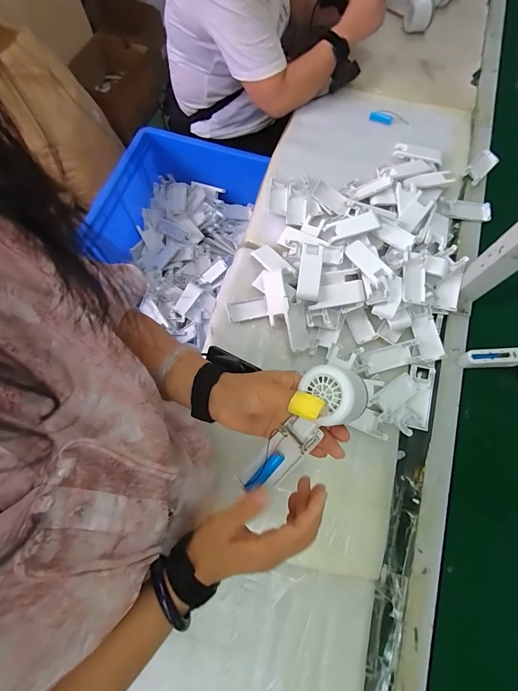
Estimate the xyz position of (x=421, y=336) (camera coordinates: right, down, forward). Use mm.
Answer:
(286, -17, 571)

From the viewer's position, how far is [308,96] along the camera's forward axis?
0.749 meters

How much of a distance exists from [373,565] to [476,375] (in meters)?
0.357

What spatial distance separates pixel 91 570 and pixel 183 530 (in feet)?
0.554

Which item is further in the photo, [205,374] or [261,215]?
[261,215]

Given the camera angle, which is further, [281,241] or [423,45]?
[423,45]

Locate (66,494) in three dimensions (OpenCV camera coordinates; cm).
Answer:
(-13.9, 10.8, 23.4)

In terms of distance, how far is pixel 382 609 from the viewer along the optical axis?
46.9 centimetres

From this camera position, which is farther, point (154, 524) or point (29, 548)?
point (154, 524)

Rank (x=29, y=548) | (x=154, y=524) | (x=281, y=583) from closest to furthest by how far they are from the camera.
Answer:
1. (x=29, y=548)
2. (x=154, y=524)
3. (x=281, y=583)

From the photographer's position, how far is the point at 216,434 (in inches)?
18.51

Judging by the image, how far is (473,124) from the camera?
73.3 centimetres

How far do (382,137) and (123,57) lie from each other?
1288 millimetres

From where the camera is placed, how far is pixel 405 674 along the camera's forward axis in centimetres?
44.6

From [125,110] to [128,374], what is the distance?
170.4 cm

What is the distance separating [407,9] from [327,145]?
1.593 feet

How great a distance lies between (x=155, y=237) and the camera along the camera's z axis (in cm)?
89.1

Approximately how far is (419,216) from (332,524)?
573mm

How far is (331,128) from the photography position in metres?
0.739

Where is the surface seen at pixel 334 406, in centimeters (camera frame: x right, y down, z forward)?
(7.1, 5.7, 30.5)

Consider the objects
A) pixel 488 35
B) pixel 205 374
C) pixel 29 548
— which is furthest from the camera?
pixel 488 35

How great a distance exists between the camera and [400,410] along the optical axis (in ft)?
1.776

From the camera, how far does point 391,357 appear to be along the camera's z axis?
0.566 meters
